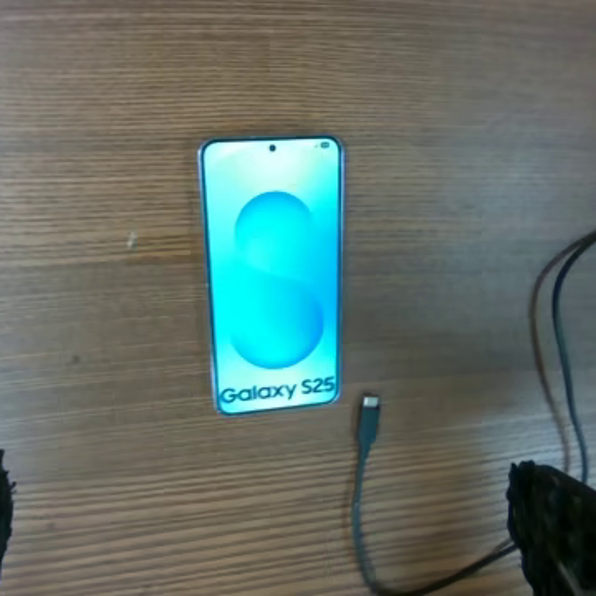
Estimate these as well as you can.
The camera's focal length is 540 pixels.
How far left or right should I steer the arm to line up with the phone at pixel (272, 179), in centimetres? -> 0.1 centimeters to the right.
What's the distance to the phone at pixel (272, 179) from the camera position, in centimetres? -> 26.1 centimeters.
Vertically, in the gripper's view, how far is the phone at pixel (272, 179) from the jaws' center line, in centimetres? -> 1.0 centimeters up.
